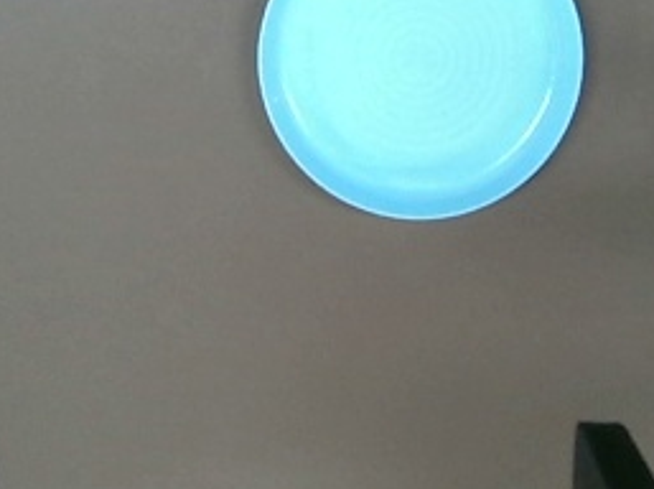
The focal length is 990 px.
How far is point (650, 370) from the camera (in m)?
0.60
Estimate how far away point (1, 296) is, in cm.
62.0
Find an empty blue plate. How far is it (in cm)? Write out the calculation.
Pixel: (421, 57)
Edges: (258, 58), (584, 58)
Apparent size = 584 - 258 = 326 px
True size ≈ 18.7 cm
Depth = focal length × true size / apparent size = 990 × 18.7 / 326 = 56.8 cm
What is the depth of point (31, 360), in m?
0.62
